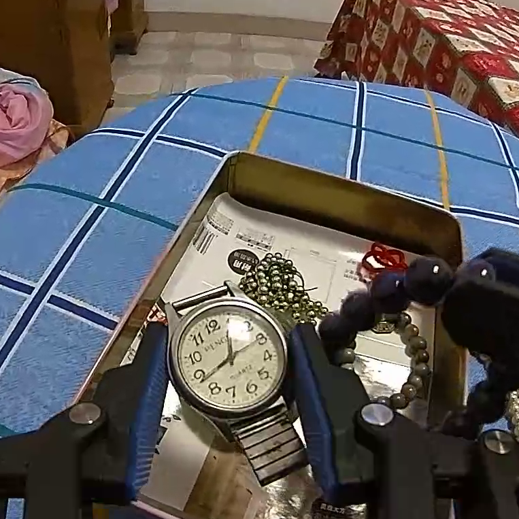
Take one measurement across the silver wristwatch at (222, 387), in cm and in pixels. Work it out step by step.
Actual size ≈ 2.8 cm
Endpoints: (179, 395), (284, 377)
Size in the image = √((284 − 179)² + (395 − 377)²) = 107 px
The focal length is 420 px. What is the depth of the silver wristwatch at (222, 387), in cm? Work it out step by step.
Depth = focal length × actual size ÷ size in the image = 420 × 2.8 ÷ 107 = 11.0 cm
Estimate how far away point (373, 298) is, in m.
0.113
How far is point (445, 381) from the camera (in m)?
0.173
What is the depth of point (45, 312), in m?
0.200
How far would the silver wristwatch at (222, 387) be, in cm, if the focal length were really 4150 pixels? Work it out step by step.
Depth = focal length × actual size ÷ size in the image = 4150 × 2.8 ÷ 107 = 108.6 cm
